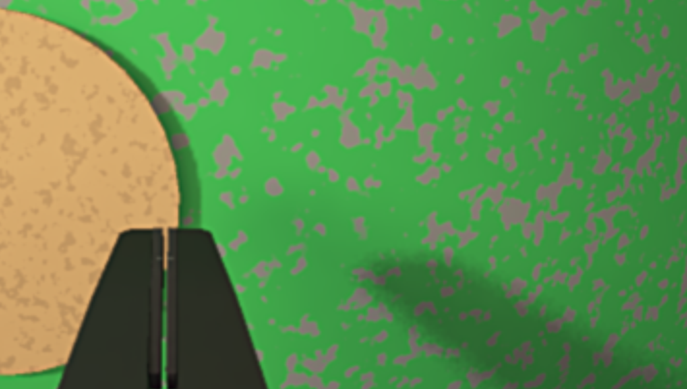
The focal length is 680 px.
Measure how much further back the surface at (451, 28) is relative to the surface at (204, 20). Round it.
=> 1 inch.
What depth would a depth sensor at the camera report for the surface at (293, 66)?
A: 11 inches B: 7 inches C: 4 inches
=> B: 7 inches
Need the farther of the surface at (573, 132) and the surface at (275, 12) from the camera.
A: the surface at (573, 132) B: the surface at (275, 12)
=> A: the surface at (573, 132)
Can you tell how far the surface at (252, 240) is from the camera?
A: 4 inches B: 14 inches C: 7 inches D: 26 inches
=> C: 7 inches
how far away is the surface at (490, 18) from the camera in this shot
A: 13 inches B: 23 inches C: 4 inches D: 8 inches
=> D: 8 inches
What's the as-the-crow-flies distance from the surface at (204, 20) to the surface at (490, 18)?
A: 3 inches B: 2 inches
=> A: 3 inches
